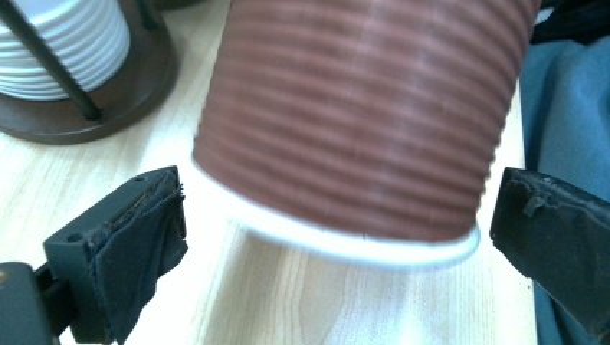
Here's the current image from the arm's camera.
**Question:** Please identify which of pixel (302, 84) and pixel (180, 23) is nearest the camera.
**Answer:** pixel (302, 84)

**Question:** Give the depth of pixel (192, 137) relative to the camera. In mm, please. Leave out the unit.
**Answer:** 177

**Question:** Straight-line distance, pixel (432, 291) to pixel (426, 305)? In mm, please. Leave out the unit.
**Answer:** 9

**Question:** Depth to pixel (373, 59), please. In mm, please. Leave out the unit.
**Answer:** 64

